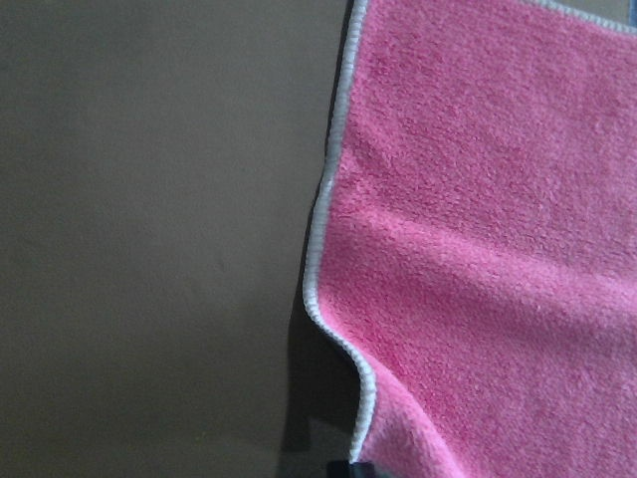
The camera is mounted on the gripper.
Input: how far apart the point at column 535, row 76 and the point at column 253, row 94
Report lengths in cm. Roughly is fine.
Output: Best guess: 13 centimeters.
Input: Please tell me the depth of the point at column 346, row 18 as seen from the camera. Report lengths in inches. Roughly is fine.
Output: I'd say 8 inches.
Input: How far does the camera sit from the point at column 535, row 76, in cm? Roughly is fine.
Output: I'd say 21 centimeters.
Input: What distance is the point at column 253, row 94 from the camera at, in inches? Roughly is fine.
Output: 7 inches.
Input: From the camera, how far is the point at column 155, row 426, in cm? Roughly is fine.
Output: Somewhere near 17 centimeters.
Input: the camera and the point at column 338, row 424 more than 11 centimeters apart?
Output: yes
